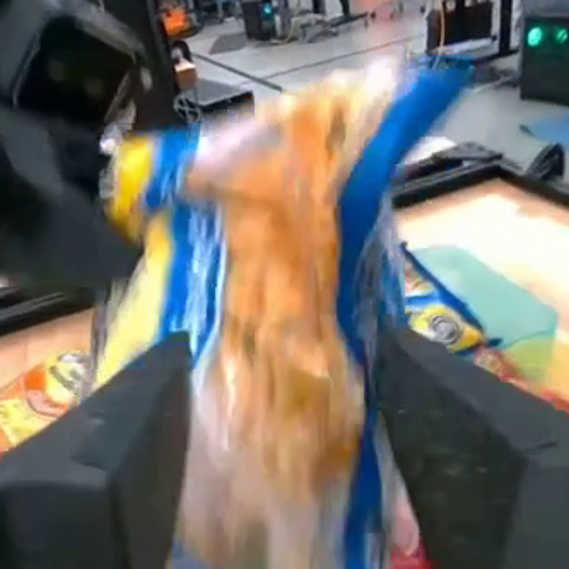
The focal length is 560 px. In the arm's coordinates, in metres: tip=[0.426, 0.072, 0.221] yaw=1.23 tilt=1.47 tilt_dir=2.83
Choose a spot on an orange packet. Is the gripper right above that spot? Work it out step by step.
Orange packet: at (46, 392)
Spot straight below the gripper: (281, 368)
Error right in the picture ≈ -0.193 m
Error up in the picture ≈ 0.251 m (measured in the arm's xy plane; from this camera angle, the point appears below the landing spot)
Picture right, in the arm's axes = (cos(yaw), sin(yaw)) = (cos(1.23), sin(1.23)) = (0.334, 0.942)
Picture up, in the arm's axes = (-sin(yaw), cos(yaw)) = (-0.942, 0.334)
Move = error right · picture right + error up · picture up = -0.193 · (0.334, 0.942) + 0.251 · (-0.942, 0.334) = (-0.301, -0.098) m
New position = tip + move = (0.426, 0.072) + (-0.301, -0.098) = (0.125, -0.026) m
Distance to move = √((-0.301)² + (-0.098)²) = 0.317 m
Lined up (within 0.02 m)? 0.317 ≥ 0.02, so no
